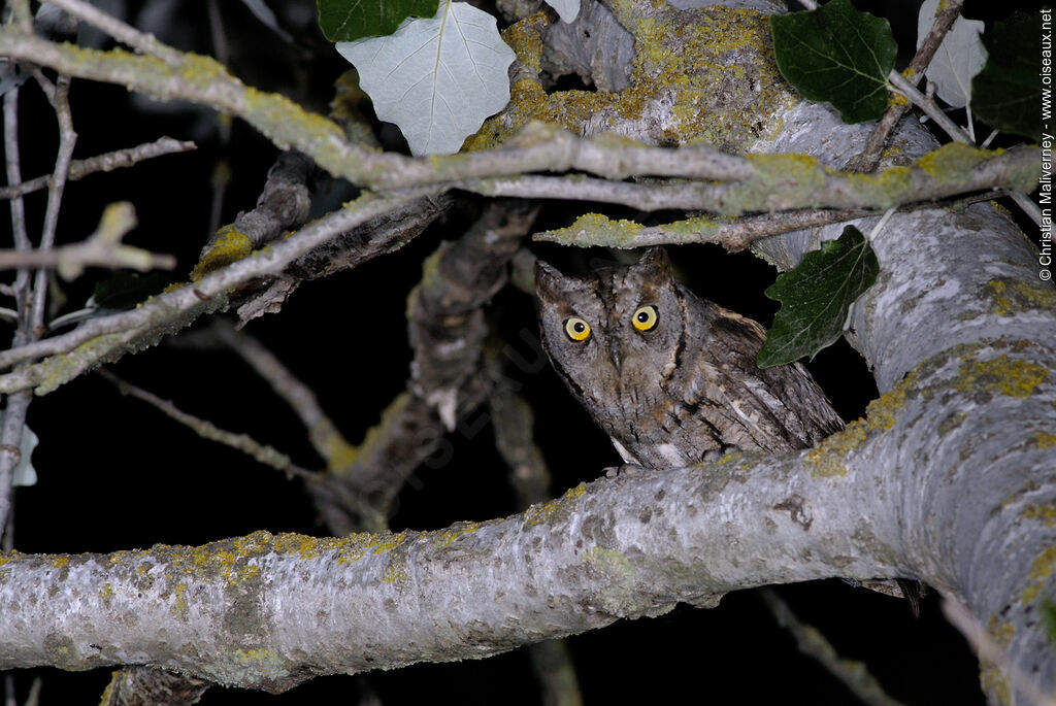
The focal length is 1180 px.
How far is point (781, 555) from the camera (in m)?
0.456
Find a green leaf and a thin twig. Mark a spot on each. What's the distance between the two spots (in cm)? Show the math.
Green leaf: pixel (818, 298), depth ≈ 49.4 cm
Thin twig: pixel (53, 196), depth ≈ 57.1 cm
Offset in the image plane ≈ 35.4 cm
Depth offset = 57.1 - 49.4 = 7.7 cm
Distance = √(offset in the image plane² + depth offset²) = √(35.4² + 7.7²) = 36.2 cm
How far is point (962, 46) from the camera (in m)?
0.525
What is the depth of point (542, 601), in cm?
49.7
